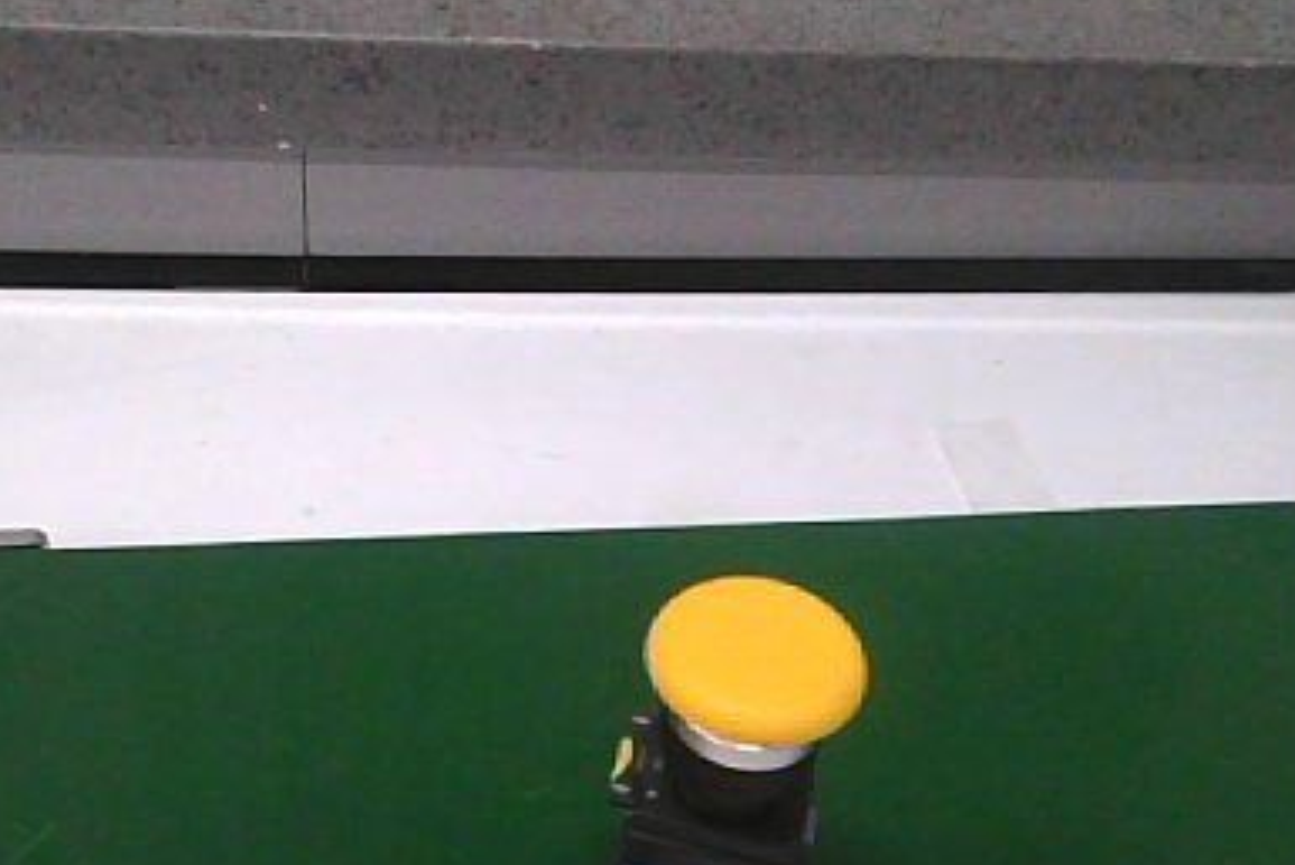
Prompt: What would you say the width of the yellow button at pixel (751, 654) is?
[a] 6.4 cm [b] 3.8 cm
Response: [b] 3.8 cm

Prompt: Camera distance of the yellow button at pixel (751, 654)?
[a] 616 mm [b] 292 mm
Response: [b] 292 mm

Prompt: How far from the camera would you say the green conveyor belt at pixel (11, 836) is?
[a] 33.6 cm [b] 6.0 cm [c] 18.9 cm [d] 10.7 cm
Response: [a] 33.6 cm

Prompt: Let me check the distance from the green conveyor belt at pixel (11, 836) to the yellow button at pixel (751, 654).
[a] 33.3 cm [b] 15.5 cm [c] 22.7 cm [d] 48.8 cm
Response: [b] 15.5 cm

